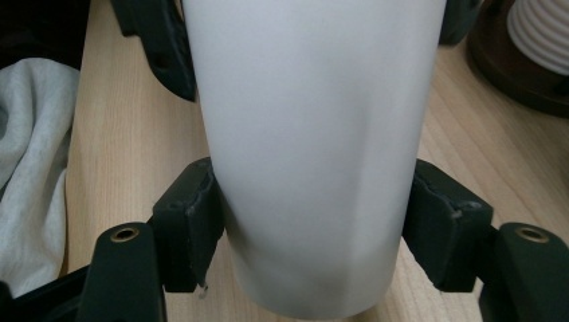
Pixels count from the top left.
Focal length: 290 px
> What depth does the camera see pixel 24,116 at? (Unit: cm) Return JSON.
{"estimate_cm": 20.7}
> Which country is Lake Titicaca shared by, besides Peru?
Bolivia
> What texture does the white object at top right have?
Ribbed, with stacked ridges
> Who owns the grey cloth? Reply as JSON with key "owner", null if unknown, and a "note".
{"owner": null, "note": "can't tell from the photo"}
> whats closer to the camera the cup at 309,134 or pixel 93,129
Return JSON.
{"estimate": "cup at 309,134"}
> Does pixel 442,205 appear deeper in the image than pixel 58,129? Return JSON.
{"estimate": false}
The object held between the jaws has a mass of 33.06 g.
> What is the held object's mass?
33.06 g
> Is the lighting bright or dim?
Fairly dim
